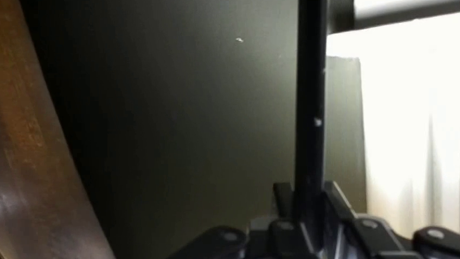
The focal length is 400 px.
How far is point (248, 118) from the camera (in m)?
0.495
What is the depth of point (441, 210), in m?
0.411
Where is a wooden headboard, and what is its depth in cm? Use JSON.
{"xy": [18, 145], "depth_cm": 34.2}
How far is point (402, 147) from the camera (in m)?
0.375
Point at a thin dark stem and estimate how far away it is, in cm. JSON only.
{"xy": [312, 91], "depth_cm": 14.5}
